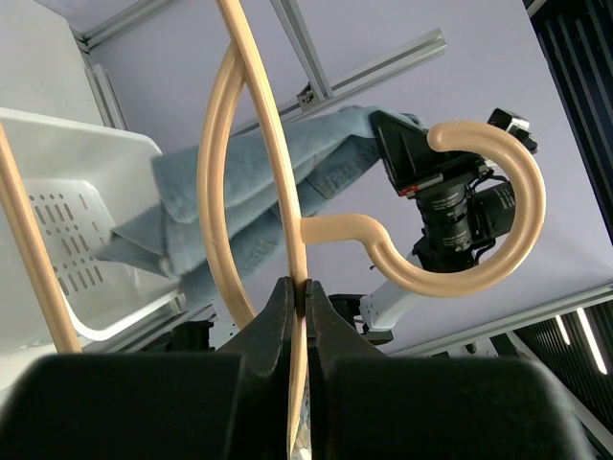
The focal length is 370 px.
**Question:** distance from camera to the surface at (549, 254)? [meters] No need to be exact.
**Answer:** 0.82 meters.

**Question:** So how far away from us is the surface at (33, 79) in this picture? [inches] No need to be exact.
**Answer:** 28 inches.

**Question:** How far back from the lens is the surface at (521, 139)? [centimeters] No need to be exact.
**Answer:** 41 centimeters.

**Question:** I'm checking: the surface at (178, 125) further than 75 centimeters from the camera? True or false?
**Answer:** True.

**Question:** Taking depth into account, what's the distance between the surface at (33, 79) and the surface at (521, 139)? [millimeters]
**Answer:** 836 millimeters.

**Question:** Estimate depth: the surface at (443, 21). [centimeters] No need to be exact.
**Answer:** 77 centimeters.

